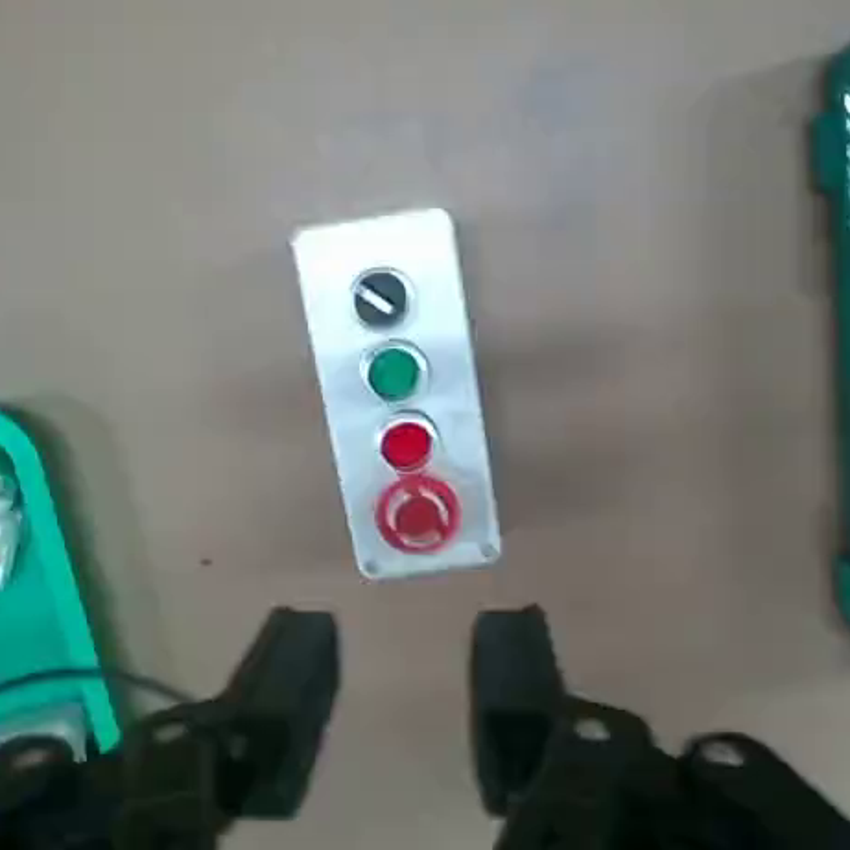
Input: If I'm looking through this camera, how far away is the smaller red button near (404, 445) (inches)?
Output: I'd estimate 12.8 inches.
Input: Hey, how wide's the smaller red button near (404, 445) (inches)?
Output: Somewhere near 0.9 inches.
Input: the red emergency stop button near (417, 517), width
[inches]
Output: Probably around 1.5 inches.
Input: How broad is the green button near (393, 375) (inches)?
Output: 0.9 inches or so.
